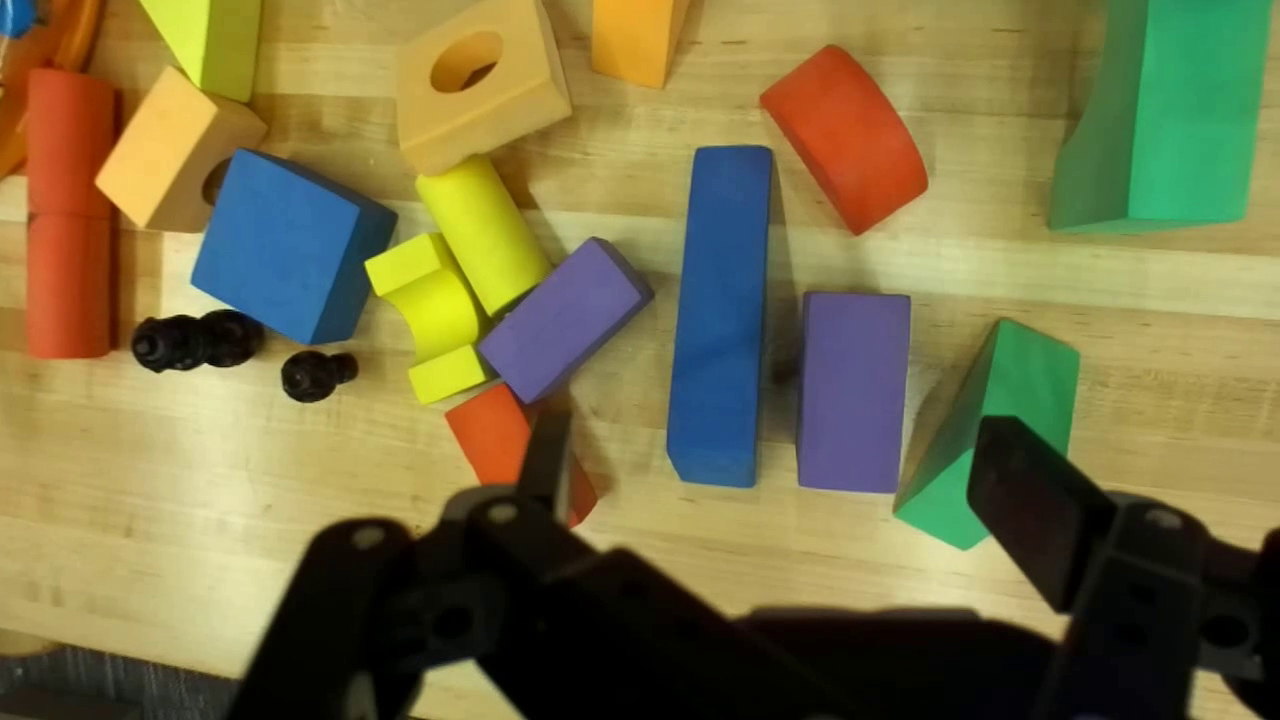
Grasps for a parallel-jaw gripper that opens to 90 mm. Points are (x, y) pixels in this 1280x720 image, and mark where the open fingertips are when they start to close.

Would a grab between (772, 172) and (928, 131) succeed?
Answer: Yes

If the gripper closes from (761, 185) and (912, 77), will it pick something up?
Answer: Yes

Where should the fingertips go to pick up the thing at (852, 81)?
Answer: [[786, 183], [903, 101]]

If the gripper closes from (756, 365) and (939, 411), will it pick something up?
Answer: Yes

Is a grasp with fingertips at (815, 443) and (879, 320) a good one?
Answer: No

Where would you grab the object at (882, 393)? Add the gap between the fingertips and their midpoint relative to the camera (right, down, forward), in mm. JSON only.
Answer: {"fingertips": [[777, 377], [919, 388]], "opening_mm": 57, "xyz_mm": [86, 10, 304]}

